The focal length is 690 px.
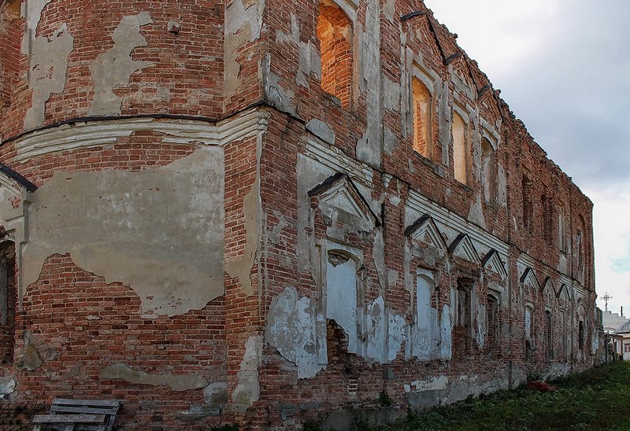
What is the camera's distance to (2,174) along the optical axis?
9141 mm

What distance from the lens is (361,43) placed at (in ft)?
35.3

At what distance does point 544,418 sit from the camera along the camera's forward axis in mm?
11477

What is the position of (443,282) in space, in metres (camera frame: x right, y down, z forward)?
(2.45, 1.28, 13.07)

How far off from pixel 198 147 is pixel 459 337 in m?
7.47

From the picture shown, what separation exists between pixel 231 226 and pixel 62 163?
2362mm

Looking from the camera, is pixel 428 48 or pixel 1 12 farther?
pixel 428 48

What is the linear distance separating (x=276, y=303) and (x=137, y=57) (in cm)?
357

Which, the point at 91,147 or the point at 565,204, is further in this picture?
the point at 565,204

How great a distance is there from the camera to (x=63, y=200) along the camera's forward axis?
8641mm

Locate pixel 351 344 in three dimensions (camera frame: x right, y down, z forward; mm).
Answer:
(519, 1824, 9734)

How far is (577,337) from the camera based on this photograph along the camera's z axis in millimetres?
24188

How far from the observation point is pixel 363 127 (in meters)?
10.6

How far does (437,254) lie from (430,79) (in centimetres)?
350

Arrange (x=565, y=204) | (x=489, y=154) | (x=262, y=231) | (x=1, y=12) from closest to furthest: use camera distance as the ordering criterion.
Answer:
(x=262, y=231) → (x=1, y=12) → (x=489, y=154) → (x=565, y=204)

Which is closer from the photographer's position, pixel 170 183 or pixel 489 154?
pixel 170 183

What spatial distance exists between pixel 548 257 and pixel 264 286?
14.9 m

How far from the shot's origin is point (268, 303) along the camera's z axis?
26.2 feet

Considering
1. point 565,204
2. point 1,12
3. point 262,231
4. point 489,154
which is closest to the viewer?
point 262,231

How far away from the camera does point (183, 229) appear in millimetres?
8414

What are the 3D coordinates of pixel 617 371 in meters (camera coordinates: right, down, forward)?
(10.57, 5.47, 24.05)

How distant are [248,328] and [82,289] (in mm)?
2124

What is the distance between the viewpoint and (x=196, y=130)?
8.59 meters
